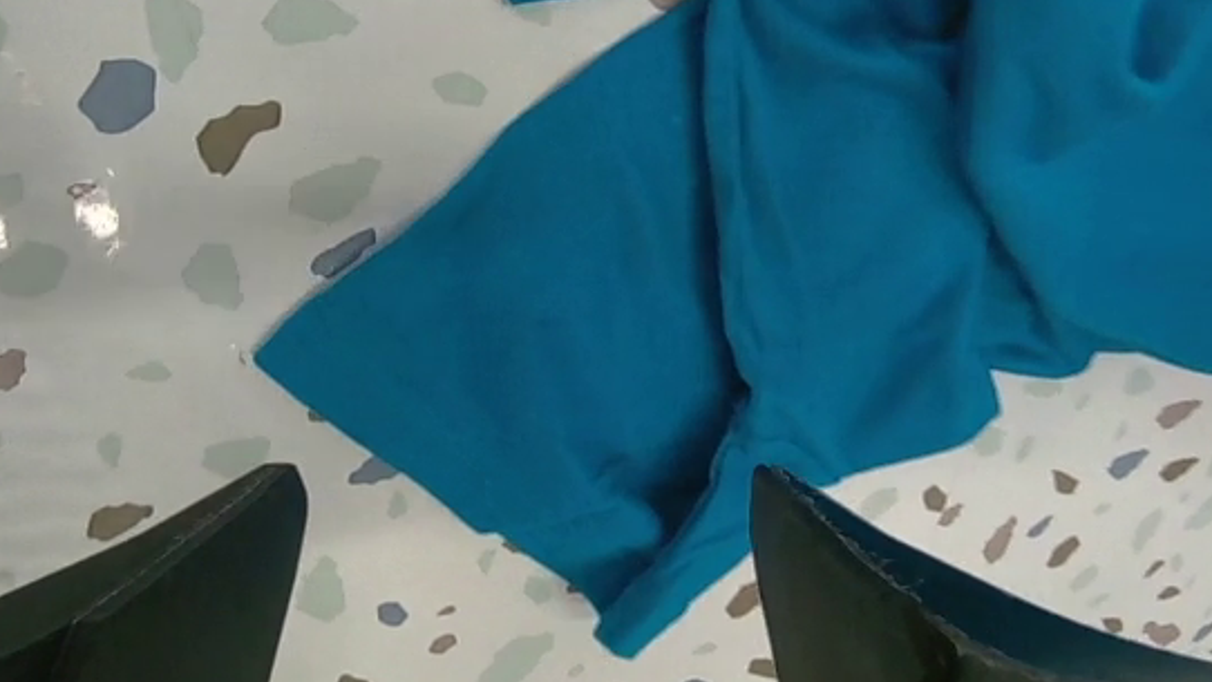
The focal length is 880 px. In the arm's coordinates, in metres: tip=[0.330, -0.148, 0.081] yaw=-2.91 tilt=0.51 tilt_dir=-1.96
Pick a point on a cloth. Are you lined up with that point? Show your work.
Cloth: at (947, 139)
Going straight down, the gripper lands at: (445, 326)
Error right in the picture ≈ 0.112 m
Error up in the picture ≈ 0.043 m
Picture right, in the arm's axes = (cos(yaw), sin(yaw)) = (cos(-2.91), sin(-2.91)) = (-0.973, -0.230)
Picture up, in the arm's axes = (-sin(yaw), cos(yaw)) = (0.230, -0.973)
Move = error right * picture right + error up * picture up = 0.112 * (-0.973, -0.230) + 0.043 * (0.230, -0.973) = (-0.099, -0.068) m
Goal = tip + move = (0.330, -0.148) + (-0.099, -0.068) = (0.231, -0.216) m
Distance to move = sqrt((-0.099)^2 + (-0.068)^2) = 0.120 m
Lined up (within 0.02 m)? 0.120 >= 0.02, so no
